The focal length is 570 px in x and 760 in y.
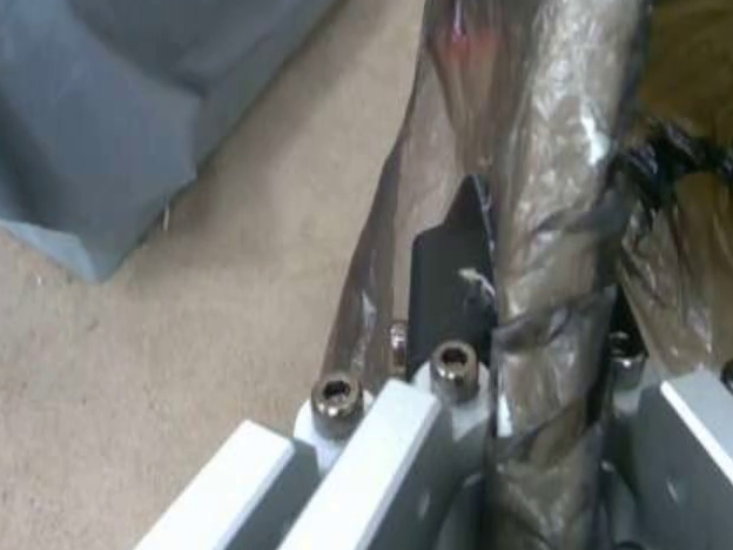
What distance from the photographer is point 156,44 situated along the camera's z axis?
458 mm

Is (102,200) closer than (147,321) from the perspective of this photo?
Yes

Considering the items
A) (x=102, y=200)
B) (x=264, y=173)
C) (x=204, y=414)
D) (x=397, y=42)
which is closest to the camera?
(x=102, y=200)

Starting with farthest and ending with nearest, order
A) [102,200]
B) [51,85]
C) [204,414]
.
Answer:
[204,414] → [102,200] → [51,85]

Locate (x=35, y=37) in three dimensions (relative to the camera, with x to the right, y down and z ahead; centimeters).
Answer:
(-21.1, -11.5, 38.2)

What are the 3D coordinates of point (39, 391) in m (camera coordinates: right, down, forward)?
(-0.288, 0.077, 0.543)

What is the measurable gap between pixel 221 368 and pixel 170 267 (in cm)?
10.8

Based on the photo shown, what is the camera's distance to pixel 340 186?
654 millimetres

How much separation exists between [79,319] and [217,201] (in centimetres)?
15.9

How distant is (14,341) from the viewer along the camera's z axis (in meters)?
0.566

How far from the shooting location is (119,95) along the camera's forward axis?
419 mm

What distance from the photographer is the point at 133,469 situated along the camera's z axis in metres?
0.512

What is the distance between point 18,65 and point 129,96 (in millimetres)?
67

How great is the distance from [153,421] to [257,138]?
27.6cm

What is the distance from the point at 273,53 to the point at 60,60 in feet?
0.998

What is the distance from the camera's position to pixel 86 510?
497 mm

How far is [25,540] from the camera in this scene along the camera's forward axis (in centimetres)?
48.4

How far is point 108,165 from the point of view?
0.443 metres

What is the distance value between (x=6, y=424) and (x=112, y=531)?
126 millimetres

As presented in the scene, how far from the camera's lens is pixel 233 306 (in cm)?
58.5

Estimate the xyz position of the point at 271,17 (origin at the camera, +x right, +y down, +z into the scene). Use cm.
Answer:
(-9.5, -19.7, 58.6)

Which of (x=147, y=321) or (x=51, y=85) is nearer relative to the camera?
(x=51, y=85)

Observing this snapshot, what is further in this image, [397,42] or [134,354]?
[397,42]
